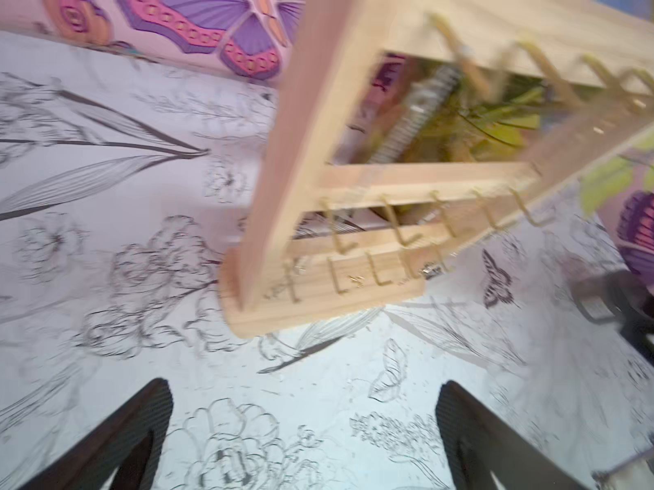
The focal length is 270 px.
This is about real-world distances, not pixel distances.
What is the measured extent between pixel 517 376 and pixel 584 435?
10.7cm

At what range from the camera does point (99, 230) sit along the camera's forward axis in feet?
0.828

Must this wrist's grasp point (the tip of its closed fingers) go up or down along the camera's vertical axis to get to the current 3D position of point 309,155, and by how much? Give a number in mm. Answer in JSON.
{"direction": "up", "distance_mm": 80}

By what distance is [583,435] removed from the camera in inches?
14.94

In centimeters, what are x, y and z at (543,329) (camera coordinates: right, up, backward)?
(31.2, -11.5, -42.8)

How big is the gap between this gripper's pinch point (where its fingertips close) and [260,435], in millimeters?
191

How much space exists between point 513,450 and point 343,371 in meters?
0.237

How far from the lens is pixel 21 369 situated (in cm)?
19.7

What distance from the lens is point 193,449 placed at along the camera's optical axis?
8.71 inches

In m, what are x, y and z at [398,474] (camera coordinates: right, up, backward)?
(0.068, -0.208, -0.276)

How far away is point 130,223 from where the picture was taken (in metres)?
0.265

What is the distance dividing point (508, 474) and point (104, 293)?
296mm

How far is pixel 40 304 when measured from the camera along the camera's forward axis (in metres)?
0.215

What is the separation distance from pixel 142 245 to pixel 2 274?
0.348 ft

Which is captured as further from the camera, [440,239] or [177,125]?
[177,125]

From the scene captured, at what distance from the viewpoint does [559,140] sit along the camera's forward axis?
0.689ft

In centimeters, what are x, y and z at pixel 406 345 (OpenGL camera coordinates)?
(9.1, -11.0, -33.2)

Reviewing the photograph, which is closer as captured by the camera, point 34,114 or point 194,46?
point 34,114

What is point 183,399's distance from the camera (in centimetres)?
23.0

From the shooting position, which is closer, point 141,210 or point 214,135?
point 141,210

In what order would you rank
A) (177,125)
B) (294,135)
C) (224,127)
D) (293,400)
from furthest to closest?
(224,127) → (177,125) → (293,400) → (294,135)

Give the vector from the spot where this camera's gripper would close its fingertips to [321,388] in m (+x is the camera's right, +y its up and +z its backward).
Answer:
(0.001, -0.086, -0.182)

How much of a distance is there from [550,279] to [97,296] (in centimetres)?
62.0

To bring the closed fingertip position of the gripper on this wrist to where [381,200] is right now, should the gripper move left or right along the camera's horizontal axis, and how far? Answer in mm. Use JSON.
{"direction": "right", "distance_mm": 40}

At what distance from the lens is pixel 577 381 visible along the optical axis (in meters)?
0.413

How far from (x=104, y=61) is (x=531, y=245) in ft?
2.254

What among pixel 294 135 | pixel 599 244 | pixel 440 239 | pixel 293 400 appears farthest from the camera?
pixel 599 244
